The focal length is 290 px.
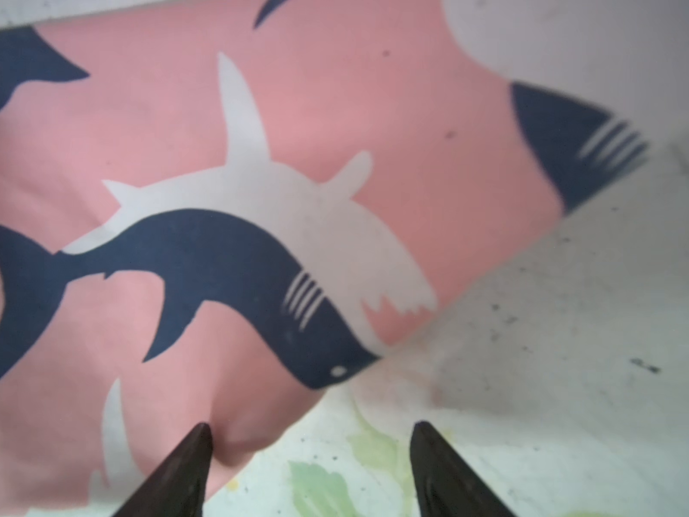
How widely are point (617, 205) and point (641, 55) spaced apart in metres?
0.037

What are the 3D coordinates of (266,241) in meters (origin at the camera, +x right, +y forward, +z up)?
(-0.028, 0.099, 0.005)

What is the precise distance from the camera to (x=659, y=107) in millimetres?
92

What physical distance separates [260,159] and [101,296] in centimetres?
7.9

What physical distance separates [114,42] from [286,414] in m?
0.140

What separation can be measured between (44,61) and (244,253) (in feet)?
0.317

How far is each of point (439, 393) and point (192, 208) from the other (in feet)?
0.356

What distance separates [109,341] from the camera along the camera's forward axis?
104 millimetres

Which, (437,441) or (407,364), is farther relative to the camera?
(407,364)

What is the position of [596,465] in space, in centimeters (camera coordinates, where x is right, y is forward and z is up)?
(8.6, 10.6, -6.7)

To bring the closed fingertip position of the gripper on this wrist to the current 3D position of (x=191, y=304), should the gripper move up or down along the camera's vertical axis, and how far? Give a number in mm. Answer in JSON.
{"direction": "up", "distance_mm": 38}

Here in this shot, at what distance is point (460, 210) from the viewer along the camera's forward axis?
100 millimetres

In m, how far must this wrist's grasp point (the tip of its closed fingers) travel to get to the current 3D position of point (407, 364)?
0.042

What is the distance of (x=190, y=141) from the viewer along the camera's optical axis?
94 mm

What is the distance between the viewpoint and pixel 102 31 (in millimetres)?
94

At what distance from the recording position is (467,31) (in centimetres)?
9.3

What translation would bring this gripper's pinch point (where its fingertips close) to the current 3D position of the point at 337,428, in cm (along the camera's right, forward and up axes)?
(0.8, 2.4, -1.0)

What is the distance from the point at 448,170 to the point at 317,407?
0.095 m

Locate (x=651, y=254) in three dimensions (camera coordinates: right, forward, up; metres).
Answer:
(0.090, 0.097, 0.001)

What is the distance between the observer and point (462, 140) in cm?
9.7

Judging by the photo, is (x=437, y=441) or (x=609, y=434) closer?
(x=437, y=441)

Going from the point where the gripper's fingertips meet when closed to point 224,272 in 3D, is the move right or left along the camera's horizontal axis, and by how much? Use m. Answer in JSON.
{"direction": "left", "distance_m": 0.033}

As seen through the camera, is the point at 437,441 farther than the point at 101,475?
No

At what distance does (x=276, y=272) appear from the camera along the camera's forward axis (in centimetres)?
10.1

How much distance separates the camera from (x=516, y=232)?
100mm
